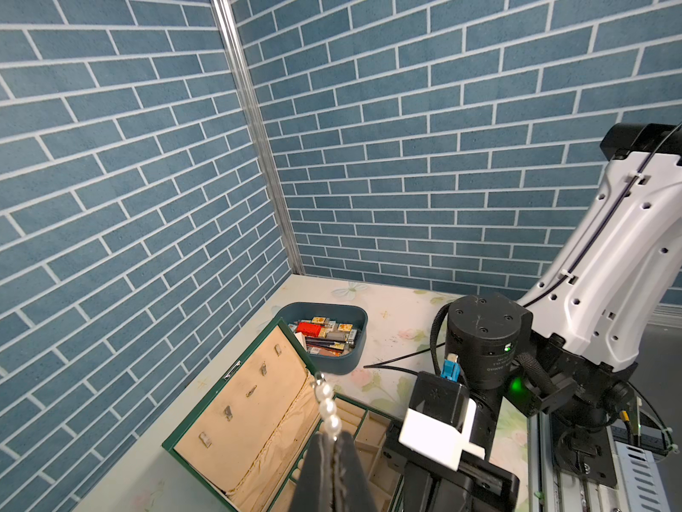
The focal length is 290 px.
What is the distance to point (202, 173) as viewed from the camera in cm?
72.2

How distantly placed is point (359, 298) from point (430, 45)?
0.577 m

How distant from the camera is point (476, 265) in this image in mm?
756

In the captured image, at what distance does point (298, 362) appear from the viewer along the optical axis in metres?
0.507

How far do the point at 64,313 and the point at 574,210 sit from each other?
0.990 metres

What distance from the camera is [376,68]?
646 millimetres

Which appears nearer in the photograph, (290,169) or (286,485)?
(286,485)

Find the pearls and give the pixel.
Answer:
[328,405]

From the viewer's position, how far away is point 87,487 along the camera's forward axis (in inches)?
20.50

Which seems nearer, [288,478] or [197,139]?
[288,478]

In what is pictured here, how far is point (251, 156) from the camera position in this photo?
33.95 inches

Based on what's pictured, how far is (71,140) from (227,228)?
360mm

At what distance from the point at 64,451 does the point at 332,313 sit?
58.3cm

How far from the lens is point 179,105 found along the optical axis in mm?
660

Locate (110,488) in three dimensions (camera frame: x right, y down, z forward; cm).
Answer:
(-44.3, 41.6, 50.7)

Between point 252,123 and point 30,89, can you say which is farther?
point 252,123

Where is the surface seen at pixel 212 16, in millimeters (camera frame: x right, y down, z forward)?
(-313, -542, 721)

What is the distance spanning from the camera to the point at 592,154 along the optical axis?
552mm
